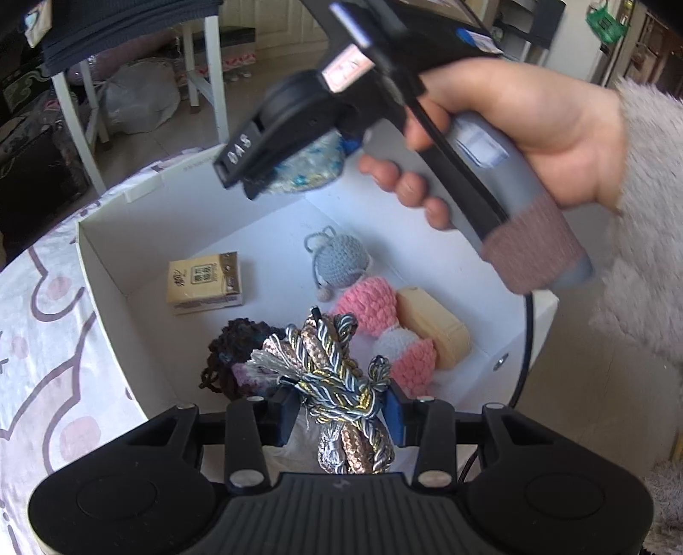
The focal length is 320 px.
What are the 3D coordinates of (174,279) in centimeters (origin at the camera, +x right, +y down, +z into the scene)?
(-16.0, -3.0, 27.8)

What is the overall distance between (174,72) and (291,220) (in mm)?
967

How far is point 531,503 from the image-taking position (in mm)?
46

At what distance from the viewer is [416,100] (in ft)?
0.29

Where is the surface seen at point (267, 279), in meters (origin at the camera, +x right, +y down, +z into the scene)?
(-0.076, -0.033, 0.324)

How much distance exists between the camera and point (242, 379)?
22.2 cm

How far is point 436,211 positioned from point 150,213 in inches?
10.01

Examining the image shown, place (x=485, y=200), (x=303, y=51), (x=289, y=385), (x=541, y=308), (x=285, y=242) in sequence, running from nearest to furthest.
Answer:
1. (x=485, y=200)
2. (x=289, y=385)
3. (x=541, y=308)
4. (x=285, y=242)
5. (x=303, y=51)

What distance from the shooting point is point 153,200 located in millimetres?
243

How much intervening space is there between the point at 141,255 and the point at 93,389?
0.479 feet

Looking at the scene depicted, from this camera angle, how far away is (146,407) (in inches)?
5.53

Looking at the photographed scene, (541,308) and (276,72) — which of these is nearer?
(541,308)

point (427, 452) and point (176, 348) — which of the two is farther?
point (176, 348)

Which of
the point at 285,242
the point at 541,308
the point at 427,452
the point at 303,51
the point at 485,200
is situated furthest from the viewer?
the point at 303,51

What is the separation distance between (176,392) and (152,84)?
3.351 feet

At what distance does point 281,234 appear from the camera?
0.36 meters

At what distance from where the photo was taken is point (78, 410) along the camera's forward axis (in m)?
0.23

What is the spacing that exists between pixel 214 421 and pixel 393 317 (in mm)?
196

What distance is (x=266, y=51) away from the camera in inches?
44.82

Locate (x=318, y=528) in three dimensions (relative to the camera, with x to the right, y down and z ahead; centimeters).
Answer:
(-0.4, 3.8, 4.7)

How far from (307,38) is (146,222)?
1.65 meters

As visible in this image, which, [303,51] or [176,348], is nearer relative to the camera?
[176,348]

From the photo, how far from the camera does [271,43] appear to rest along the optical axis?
1.12 m
